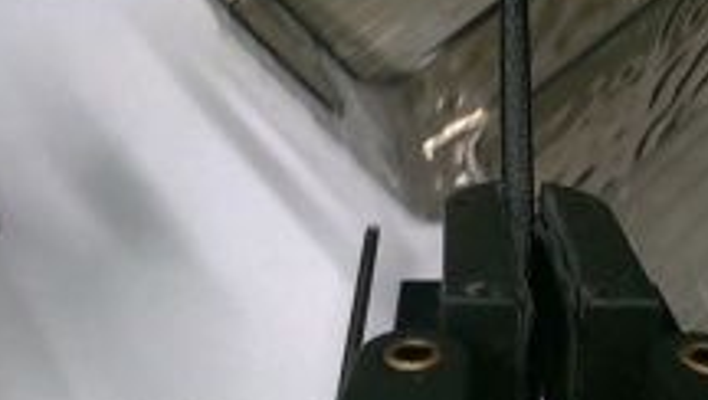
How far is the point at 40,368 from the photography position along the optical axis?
0.841ft

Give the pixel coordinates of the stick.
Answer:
[512,4]

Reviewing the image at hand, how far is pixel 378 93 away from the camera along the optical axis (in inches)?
7.09

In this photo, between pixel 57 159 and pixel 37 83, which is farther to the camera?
pixel 37 83

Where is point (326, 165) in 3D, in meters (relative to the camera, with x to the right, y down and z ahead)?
(-0.009, -0.013, 0.267)

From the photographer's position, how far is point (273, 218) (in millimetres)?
261

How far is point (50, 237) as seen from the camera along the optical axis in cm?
28.6

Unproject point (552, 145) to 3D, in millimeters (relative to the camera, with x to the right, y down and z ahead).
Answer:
(54, -15, 187)

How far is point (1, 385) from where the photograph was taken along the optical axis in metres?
0.257

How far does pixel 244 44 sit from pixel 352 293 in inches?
4.61

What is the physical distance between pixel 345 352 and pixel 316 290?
0.085 feet

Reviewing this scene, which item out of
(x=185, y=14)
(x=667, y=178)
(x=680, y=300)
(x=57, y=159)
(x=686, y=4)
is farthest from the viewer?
(x=185, y=14)

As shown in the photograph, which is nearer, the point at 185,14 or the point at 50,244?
the point at 50,244

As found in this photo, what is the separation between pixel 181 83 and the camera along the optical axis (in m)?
0.310

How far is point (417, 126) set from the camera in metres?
0.195

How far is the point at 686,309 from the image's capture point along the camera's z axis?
0.201 meters

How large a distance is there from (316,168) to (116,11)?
0.145 metres

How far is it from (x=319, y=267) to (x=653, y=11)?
0.134 metres
